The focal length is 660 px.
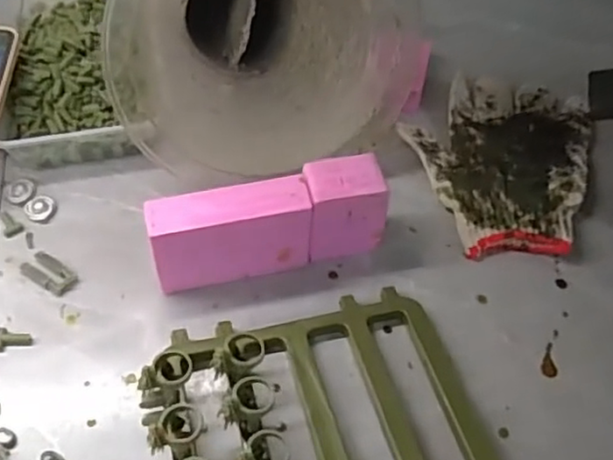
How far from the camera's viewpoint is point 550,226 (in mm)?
509

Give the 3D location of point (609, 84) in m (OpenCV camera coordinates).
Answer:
(0.235, -0.113, 0.525)

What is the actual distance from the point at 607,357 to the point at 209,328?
10.57 inches

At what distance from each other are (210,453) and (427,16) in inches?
19.18

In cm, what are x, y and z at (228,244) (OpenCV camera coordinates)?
(-5.2, 1.0, 43.8)

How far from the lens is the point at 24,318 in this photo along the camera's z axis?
44.7 centimetres

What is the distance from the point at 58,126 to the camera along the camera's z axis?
1.762 feet

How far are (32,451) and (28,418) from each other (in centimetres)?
2.3

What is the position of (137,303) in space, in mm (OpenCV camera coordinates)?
(-120, 52, 459)

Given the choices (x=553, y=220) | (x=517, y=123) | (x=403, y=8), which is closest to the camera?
(x=403, y=8)

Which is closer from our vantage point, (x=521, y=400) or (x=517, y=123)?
(x=521, y=400)

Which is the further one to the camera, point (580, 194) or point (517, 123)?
point (517, 123)

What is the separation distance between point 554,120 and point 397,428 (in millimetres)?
337

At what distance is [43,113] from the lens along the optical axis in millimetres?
540

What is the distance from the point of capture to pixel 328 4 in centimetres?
51.4

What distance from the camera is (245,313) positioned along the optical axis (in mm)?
456

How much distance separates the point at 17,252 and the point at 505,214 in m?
0.371

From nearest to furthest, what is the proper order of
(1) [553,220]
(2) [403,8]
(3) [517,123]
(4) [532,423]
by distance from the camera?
(4) [532,423], (2) [403,8], (1) [553,220], (3) [517,123]

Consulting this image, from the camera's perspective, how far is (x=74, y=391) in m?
0.418

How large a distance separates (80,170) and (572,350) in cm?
39.8

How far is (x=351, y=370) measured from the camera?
437mm

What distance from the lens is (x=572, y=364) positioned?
448 mm

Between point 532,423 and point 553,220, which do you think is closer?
point 532,423
